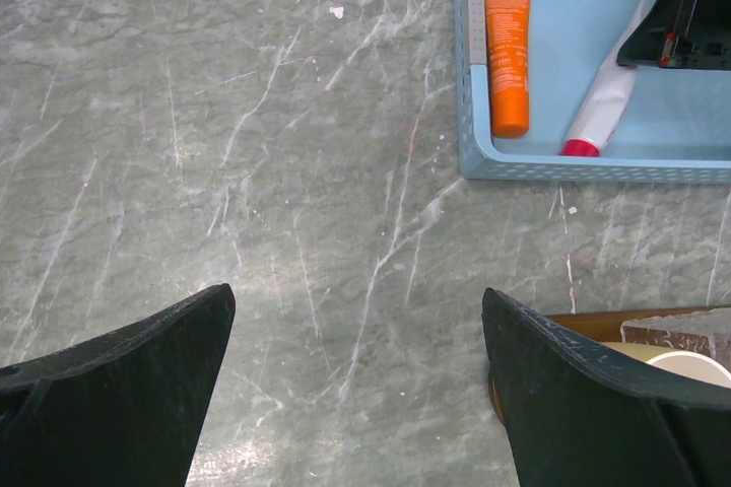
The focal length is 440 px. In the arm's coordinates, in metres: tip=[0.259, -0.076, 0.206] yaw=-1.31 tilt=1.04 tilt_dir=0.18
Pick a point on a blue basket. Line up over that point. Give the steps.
Blue basket: pixel (711, 129)
Going straight down, the gripper lands at: (331, 304)
Gap right in the image ≈ 0.338 m
Gap up in the image ≈ 0.160 m
Image right, in the arm's axes = (cos(yaw), sin(yaw)) = (cos(-1.31), sin(-1.31)) = (0.258, -0.966)
Image up, in the arm's axes = (-sin(yaw), cos(yaw)) = (0.966, 0.258)
Move = gap right × image right + gap up × image up = 0.338 × (0.258, -0.966) + 0.160 × (0.966, 0.258) = (0.242, -0.285) m
New position = tip + move = (0.259, -0.076) + (0.242, -0.285) = (0.501, -0.361) m
Length of the move = √(0.242² + (-0.285)²) = 0.374 m
Lined up before the move (within 0.02 m)? 0.374 ≥ 0.02, so no
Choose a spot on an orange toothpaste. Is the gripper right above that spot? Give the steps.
Orange toothpaste: pixel (505, 129)
Going straight down, the gripper lands at: (331, 304)
Gap right in the image ≈ 0.135 m
Gap up in the image ≈ 0.141 m
Image right, in the arm's axes = (cos(yaw), sin(yaw)) = (cos(-1.31), sin(-1.31)) = (0.258, -0.966)
Image up, in the arm's axes = (-sin(yaw), cos(yaw)) = (0.966, 0.258)
Move = gap right × image right + gap up × image up = 0.135 × (0.258, -0.966) + 0.141 × (0.966, 0.258) = (0.171, -0.094) m
New position = tip + move = (0.259, -0.076) + (0.171, -0.094) = (0.430, -0.170) m
Length of the move = √(0.171² + (-0.094)²) = 0.195 m
Lined up (within 0.02 m)? 0.195 ≥ 0.02, so no
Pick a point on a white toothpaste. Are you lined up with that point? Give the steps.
White toothpaste: pixel (606, 100)
Going straight down, the gripper lands at: (331, 304)
Gap right in the image ≈ 0.220 m
Gap up in the image ≈ 0.168 m
Image right, in the arm's axes = (cos(yaw), sin(yaw)) = (cos(-1.31), sin(-1.31)) = (0.258, -0.966)
Image up, in the arm's axes = (-sin(yaw), cos(yaw)) = (0.966, 0.258)
Move = gap right × image right + gap up × image up = 0.220 × (0.258, -0.966) + 0.168 × (0.966, 0.258) = (0.219, -0.169) m
New position = tip + move = (0.259, -0.076) + (0.219, -0.169) = (0.478, -0.245) m
Length of the move = √(0.219² + (-0.169)²) = 0.277 m
Lined up (within 0.02 m)? 0.277 ≥ 0.02, so no
